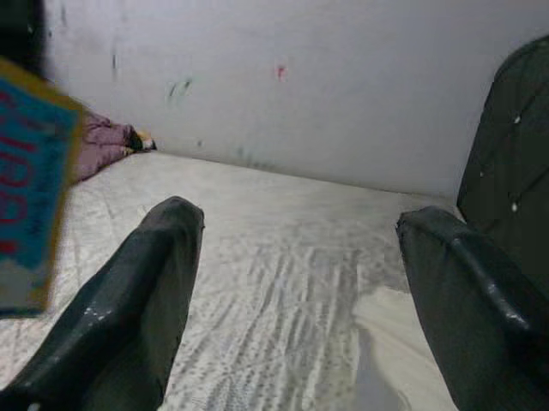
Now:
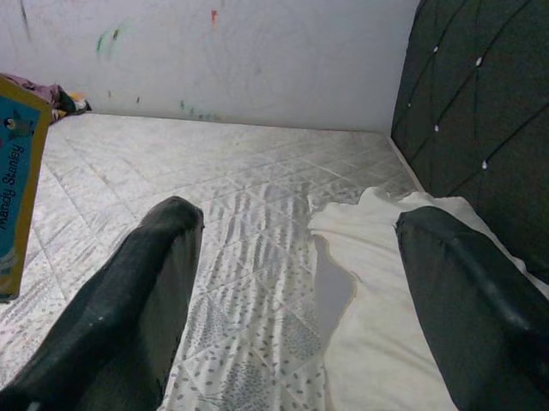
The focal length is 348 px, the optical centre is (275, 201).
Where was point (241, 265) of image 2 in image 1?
[273, 344]
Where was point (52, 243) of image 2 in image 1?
hidden
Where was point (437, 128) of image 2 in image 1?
[515, 208]
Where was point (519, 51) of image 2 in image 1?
out of view
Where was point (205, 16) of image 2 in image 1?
[272, 72]
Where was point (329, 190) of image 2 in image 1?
[382, 262]
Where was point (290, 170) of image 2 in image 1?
[341, 233]
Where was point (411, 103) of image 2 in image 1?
[484, 172]
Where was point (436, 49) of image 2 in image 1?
[518, 119]
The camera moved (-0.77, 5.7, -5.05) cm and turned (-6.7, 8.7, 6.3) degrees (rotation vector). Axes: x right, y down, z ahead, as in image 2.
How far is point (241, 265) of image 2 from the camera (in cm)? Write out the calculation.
Same point in image 1: (273, 344)
Lens distortion: small
Without the rotation = (273, 344) rotated by (6.7, -8.7, -6.3) degrees = (234, 302)
Parallax in y = 302 - 265 = 37 px
Pixels from centre = 302 - 201 = 101 px
Depth = (focal length * move down - pixels from centre * move ahead) / parallax = (348 * 5.7 - 101 * (-5.05)) / 37 = (1983.6 - (-510.05)) / 37 = 2493.65 / 37 = 67.4 cm
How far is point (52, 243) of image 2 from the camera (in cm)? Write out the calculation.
Same point in image 1: hidden, so can't triangulate
Depth ≈ 71.1 cm
